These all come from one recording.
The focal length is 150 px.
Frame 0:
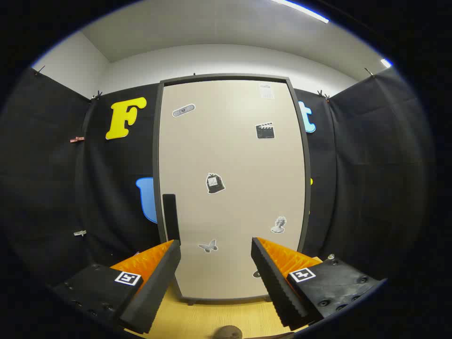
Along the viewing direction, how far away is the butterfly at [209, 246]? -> approximately 35.0 cm
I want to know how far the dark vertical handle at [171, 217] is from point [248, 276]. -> approximately 30.5 cm
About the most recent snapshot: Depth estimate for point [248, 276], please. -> approximately 34.7 cm
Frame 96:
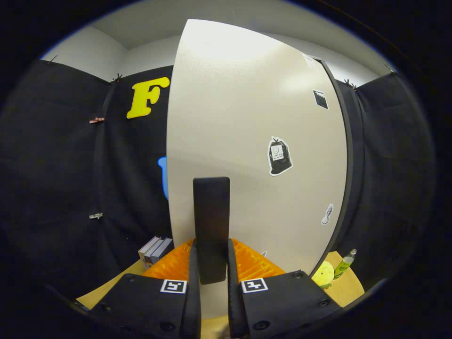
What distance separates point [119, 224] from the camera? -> approximately 73.6 cm
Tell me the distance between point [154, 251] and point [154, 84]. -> approximately 97.3 cm
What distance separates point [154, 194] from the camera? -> approximately 75.4 cm
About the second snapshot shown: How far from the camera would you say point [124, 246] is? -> approximately 71.6 cm
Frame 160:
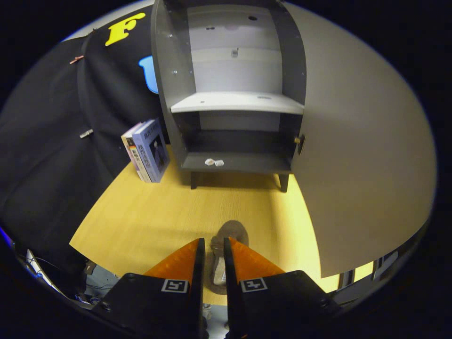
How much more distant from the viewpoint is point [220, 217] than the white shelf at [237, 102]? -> approximately 8.4 cm
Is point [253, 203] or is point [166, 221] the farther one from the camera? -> point [253, 203]
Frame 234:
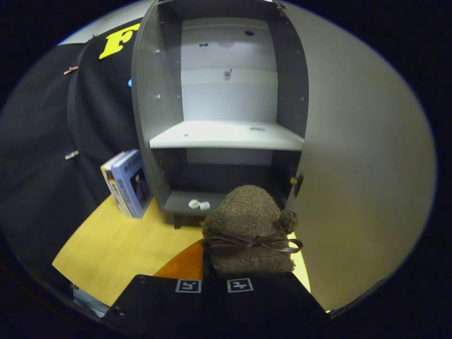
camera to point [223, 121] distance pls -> approximately 49.4 cm
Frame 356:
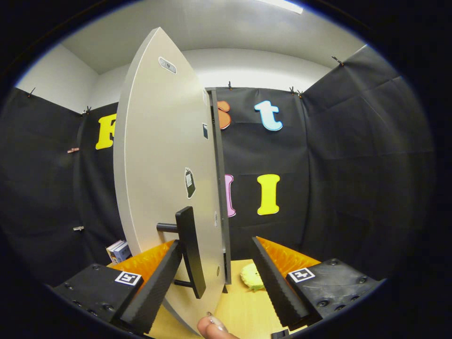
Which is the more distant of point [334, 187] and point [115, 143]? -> point [334, 187]
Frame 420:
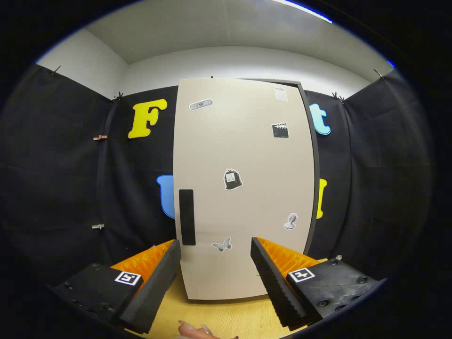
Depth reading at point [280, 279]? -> approximately 7.0 cm
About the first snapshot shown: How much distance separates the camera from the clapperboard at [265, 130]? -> approximately 36.9 cm
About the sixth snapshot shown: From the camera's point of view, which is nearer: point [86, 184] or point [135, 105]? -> point [86, 184]
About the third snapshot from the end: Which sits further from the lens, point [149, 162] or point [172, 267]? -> point [149, 162]
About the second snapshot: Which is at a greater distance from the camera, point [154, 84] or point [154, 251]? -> point [154, 84]
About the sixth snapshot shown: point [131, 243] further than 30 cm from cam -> yes
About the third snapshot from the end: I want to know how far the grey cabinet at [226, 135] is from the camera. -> approximately 31.3 cm
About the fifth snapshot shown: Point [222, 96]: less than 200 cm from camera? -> yes
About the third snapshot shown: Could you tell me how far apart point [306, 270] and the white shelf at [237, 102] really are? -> approximately 53.1 cm
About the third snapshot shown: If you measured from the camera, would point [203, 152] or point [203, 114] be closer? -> point [203, 152]
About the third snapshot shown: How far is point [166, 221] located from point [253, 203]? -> approximately 28.3 cm
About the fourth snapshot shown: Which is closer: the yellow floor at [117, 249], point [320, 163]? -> point [320, 163]
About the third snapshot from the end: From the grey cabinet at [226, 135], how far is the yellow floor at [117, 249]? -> approximately 48.5 cm
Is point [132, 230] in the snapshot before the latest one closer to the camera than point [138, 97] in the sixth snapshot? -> yes
